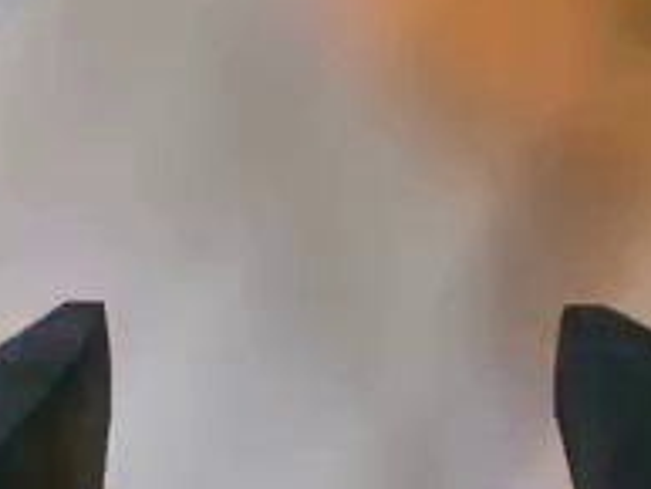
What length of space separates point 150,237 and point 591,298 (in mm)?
121

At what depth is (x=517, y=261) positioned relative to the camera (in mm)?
302

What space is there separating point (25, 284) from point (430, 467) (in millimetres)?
121

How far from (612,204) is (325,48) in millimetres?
89

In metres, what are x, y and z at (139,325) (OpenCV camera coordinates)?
(-0.051, 0.022, 0.299)

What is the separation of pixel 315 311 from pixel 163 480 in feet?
0.200

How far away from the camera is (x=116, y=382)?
29.8 cm

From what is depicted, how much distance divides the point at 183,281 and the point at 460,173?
0.081 metres

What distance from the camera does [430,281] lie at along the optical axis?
0.301 metres

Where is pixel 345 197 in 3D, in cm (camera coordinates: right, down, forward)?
(0.5, -1.3, 30.2)

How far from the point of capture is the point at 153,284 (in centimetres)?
30.0

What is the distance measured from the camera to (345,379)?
29.8 cm

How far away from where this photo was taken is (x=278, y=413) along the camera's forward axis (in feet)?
0.966

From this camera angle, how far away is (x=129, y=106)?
30.2 cm

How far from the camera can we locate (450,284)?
0.989ft

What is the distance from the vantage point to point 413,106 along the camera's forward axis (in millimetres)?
303

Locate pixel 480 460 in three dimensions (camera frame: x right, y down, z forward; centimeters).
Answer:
(4.1, 5.7, 30.1)

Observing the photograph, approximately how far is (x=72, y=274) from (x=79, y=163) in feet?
0.101
